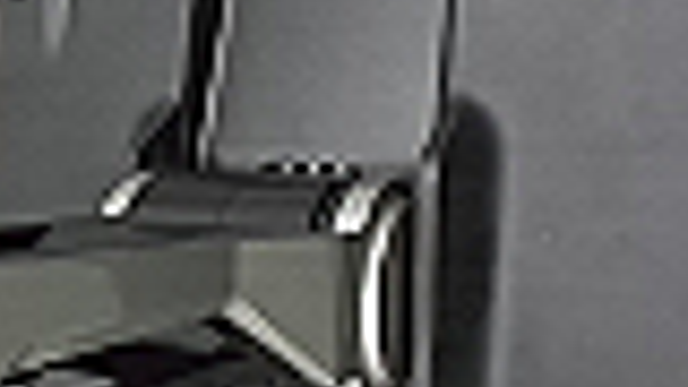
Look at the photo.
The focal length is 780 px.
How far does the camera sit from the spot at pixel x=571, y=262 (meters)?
0.422 meters.
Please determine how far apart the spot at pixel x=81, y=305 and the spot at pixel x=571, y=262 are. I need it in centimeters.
27.3 centimeters.
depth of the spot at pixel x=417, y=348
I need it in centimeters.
42.5 centimeters.
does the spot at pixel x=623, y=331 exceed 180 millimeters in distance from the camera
Yes.
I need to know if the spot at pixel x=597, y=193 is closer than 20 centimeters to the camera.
No.
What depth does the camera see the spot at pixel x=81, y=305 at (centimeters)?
23.3 centimeters.
